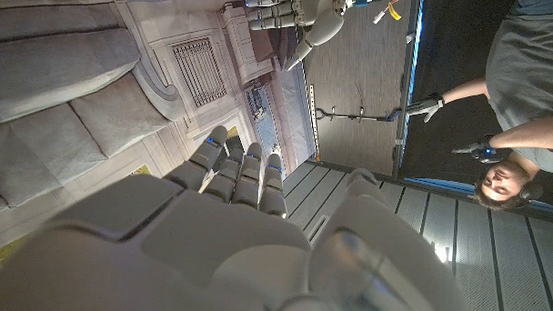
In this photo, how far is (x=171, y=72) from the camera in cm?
63.6

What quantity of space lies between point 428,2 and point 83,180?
164.5 centimetres

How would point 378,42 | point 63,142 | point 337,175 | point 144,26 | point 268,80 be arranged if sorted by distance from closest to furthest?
point 63,142 → point 144,26 → point 268,80 → point 378,42 → point 337,175

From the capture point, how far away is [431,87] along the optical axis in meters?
1.25

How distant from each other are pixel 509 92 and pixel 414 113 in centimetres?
43.8

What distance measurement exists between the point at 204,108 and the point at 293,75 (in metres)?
0.46

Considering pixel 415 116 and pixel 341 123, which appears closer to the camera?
pixel 415 116

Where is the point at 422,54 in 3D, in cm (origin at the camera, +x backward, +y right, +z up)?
(-120.7, 87.9, 56.3)

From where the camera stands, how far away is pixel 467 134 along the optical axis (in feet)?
4.07

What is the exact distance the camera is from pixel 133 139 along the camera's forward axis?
58.3 cm

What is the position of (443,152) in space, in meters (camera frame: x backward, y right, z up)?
(-1.353, 1.137, 0.020)

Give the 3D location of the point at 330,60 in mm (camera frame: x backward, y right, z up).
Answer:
(-1439, 385, 623)

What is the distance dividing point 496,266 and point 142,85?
1.62 m

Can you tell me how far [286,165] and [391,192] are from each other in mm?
959

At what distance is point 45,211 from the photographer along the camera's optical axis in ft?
1.51

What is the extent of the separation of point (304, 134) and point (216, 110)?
504 millimetres

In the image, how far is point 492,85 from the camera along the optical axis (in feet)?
2.95

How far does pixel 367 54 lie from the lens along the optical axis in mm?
1300

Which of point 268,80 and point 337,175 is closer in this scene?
point 268,80

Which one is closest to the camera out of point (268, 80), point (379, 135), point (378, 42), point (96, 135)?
point (96, 135)

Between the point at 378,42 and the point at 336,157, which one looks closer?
the point at 378,42

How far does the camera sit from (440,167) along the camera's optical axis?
1.40 meters

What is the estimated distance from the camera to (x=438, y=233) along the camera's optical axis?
114.5 cm
